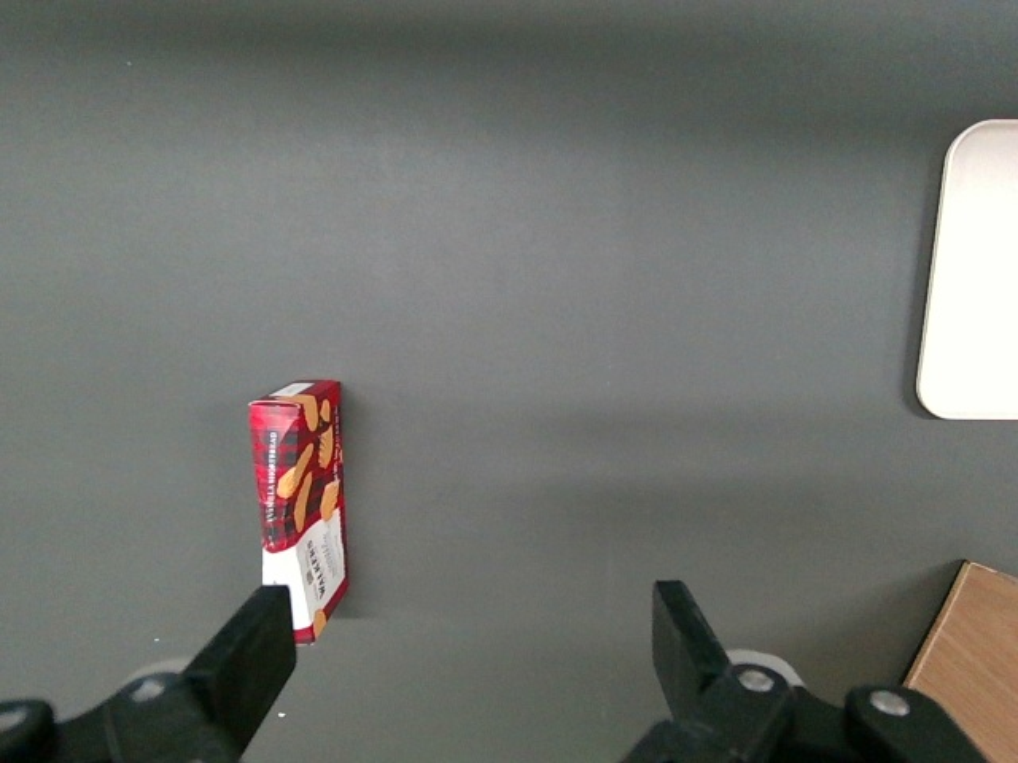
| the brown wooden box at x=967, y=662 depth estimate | 55 centimeters |
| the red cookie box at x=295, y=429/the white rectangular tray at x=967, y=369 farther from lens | the white rectangular tray |
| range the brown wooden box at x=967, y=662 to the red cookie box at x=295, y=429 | 62 centimeters |
